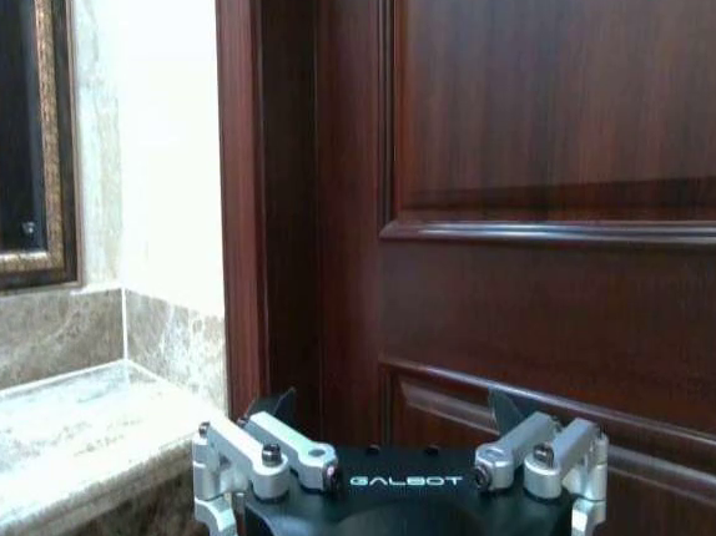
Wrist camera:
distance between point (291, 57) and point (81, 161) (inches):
18.7
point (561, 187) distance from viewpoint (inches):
15.6
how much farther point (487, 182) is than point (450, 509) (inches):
13.3
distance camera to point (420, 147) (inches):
19.5
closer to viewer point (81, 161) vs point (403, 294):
point (403, 294)
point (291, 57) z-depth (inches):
21.8
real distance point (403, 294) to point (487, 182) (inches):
5.9
